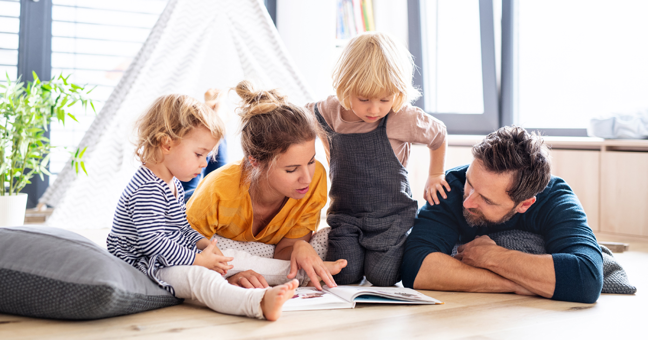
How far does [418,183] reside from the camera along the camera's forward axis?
3129mm

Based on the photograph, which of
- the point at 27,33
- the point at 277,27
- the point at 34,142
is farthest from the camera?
the point at 277,27

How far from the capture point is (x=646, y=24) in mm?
2510

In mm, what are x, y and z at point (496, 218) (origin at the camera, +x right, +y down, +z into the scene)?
(477, 134, 1446)

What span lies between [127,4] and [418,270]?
2.50 m

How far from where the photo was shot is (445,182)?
5.16 feet

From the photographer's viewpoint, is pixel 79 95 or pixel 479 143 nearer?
pixel 479 143

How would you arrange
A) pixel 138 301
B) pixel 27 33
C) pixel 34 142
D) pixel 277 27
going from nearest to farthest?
pixel 138 301, pixel 34 142, pixel 27 33, pixel 277 27

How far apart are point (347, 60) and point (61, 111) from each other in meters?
1.47

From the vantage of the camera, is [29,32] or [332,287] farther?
[29,32]

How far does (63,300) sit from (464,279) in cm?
96

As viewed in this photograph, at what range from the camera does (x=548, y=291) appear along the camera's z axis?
1.33 m

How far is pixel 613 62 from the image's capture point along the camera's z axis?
104 inches

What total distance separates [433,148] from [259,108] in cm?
60

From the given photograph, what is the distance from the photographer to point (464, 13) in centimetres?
319

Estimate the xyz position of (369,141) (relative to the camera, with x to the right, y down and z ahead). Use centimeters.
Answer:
(14, -9, 162)

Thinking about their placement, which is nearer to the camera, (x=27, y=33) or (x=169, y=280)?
(x=169, y=280)

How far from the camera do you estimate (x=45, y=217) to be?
2.69 metres

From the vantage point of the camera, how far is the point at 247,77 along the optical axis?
2.10 m

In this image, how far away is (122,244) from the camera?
1288mm

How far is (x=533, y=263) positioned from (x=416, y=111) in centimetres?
57

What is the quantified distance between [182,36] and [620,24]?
2220 mm

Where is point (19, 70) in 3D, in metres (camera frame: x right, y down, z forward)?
(-1.66, -0.54, 2.85)
